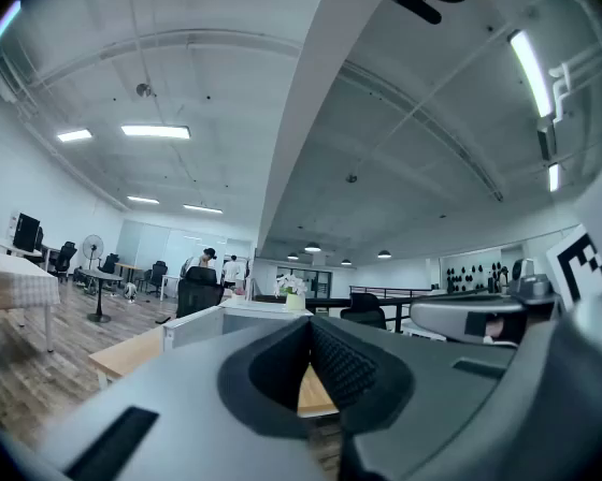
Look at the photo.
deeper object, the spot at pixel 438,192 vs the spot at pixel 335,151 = spot at pixel 438,192
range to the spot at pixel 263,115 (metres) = 1.95
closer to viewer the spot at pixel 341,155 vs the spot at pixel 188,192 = spot at pixel 341,155
